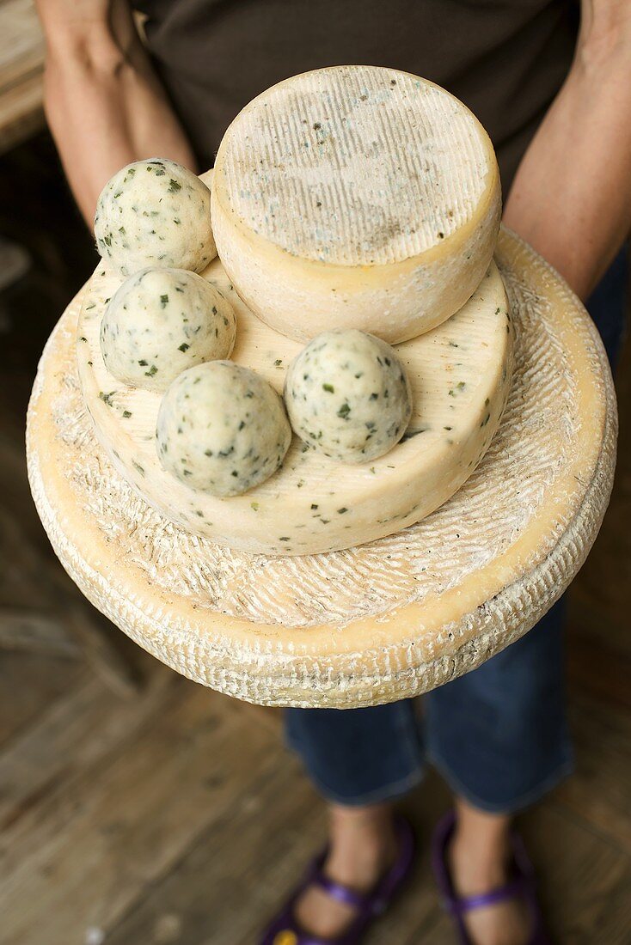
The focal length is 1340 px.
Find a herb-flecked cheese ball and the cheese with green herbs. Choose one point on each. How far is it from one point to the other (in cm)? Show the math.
Herb-flecked cheese ball: pixel (222, 429), depth ≈ 67.2 cm
Cheese with green herbs: pixel (308, 475), depth ≈ 70.7 cm
Offset across the image ≈ 4.9 cm
Depth offset = 70.7 - 67.2 = 3.5 cm
Total distance = √(offset across the image² + depth offset²) = √(4.9² + 3.5²) = 6.0 cm
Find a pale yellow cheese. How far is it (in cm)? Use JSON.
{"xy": [363, 587], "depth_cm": 73.3}
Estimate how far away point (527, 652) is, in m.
1.074
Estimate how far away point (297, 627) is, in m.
0.723
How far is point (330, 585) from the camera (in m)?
0.737
